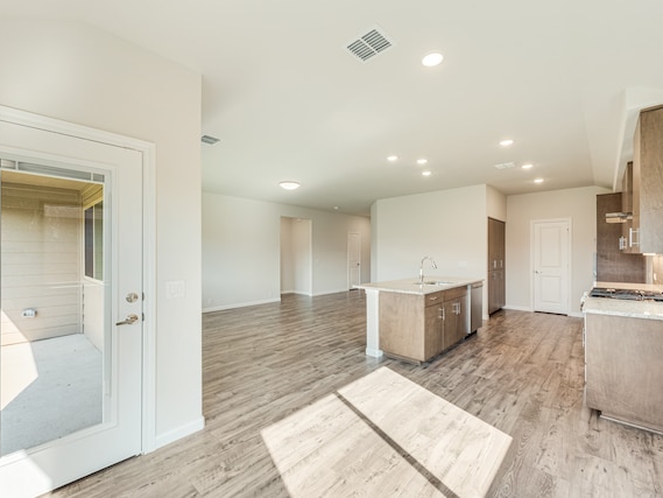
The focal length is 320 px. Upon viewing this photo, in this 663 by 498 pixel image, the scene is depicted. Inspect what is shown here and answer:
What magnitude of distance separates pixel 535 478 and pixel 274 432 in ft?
5.70

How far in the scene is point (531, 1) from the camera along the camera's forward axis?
172 centimetres

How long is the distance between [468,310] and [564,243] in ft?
11.6

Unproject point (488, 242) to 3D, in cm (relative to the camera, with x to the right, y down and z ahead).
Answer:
(316, -14, 631)

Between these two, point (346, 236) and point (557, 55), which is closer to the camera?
point (557, 55)

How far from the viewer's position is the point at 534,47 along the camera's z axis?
2109 millimetres

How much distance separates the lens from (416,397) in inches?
116

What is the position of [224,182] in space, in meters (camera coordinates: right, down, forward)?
(-2.08, -1.29, 6.23)

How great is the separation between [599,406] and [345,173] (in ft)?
14.5

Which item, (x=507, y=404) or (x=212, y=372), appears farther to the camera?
(x=212, y=372)

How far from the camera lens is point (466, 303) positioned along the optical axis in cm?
475

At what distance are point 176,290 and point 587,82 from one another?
3.58m

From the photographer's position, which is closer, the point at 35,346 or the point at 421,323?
the point at 35,346

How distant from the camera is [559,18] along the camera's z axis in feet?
6.04

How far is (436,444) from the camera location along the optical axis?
222cm

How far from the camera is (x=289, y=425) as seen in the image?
8.22ft

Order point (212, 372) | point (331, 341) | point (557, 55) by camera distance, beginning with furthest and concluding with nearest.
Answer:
1. point (331, 341)
2. point (212, 372)
3. point (557, 55)

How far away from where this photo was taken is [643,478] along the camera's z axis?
1870 mm

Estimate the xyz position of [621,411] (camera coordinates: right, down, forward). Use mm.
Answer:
(2302, 1284, 2477)

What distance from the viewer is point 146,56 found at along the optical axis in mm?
2201

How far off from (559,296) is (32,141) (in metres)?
8.26

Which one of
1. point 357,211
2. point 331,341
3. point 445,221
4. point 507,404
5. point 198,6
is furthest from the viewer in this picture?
point 357,211

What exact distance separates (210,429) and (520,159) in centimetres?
504
